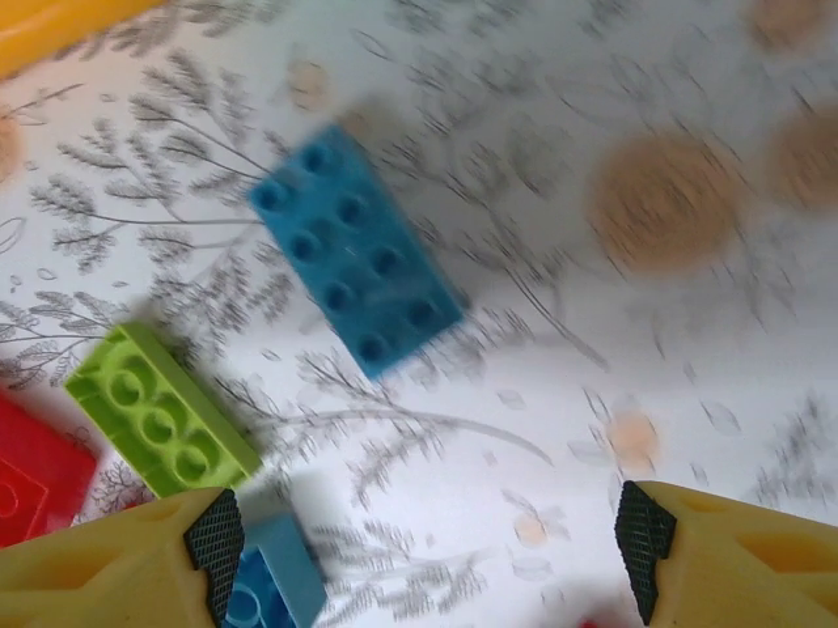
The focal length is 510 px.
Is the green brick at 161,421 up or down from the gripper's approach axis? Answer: Down
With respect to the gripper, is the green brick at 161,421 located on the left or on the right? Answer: Left
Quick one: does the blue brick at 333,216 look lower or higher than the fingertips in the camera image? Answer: Higher
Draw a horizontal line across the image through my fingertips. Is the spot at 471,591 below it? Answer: Yes
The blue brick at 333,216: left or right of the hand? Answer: Left
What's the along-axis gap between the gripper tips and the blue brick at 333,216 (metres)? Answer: Around 0.062 metres
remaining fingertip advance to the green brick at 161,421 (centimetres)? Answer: Around 6.7 centimetres
